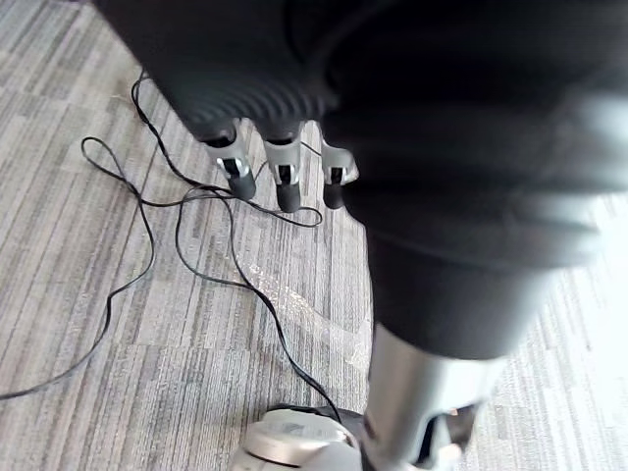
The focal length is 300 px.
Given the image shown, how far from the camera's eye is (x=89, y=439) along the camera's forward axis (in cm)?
44.5

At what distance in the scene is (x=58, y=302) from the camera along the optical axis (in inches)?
19.00

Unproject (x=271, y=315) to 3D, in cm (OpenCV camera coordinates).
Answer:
(-9.9, 13.8, 57.9)

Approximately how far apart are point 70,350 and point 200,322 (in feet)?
0.64

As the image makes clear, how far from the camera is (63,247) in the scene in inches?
19.96

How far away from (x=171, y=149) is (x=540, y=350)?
99.2 cm

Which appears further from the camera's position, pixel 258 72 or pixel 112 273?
pixel 112 273

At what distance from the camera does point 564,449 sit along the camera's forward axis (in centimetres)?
68.5

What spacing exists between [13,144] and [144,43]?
71.5 centimetres

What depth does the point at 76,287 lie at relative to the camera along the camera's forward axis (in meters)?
0.50

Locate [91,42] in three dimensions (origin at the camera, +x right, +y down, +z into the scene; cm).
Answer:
(-49.8, -43.7, 63.5)

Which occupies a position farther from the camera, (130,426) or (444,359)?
(130,426)

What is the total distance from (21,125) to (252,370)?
62.5 cm

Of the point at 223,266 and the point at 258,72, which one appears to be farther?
the point at 223,266

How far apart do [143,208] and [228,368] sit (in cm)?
33.9

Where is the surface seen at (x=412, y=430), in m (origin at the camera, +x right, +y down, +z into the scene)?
(0.024, 0.048, 0.078)

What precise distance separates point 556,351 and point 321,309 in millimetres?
642

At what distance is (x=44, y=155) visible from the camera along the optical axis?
0.54 meters

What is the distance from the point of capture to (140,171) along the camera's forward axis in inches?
23.06

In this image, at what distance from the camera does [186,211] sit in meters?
0.59

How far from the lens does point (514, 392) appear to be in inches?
27.19
